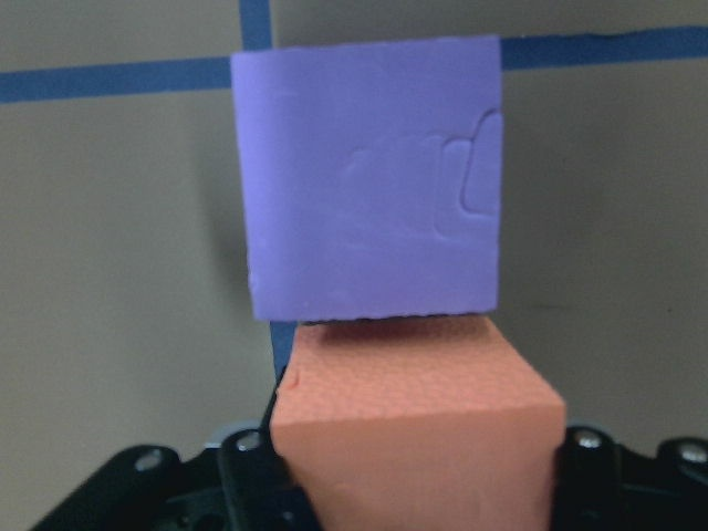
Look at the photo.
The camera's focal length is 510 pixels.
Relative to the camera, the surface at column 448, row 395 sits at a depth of 0.112 meters.
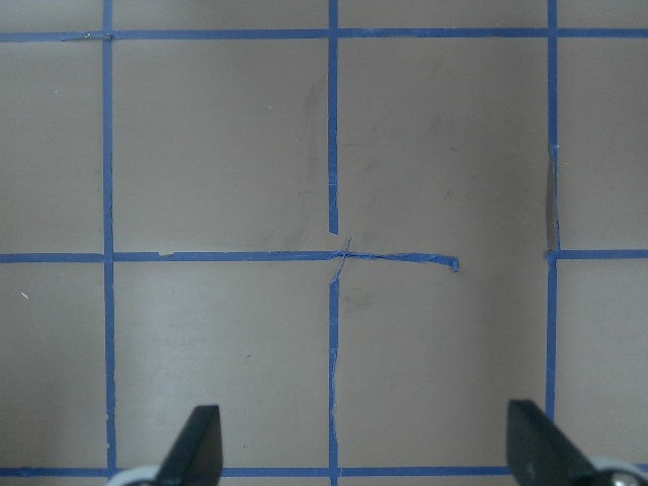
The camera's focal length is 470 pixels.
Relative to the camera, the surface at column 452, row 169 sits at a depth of 0.512 meters.
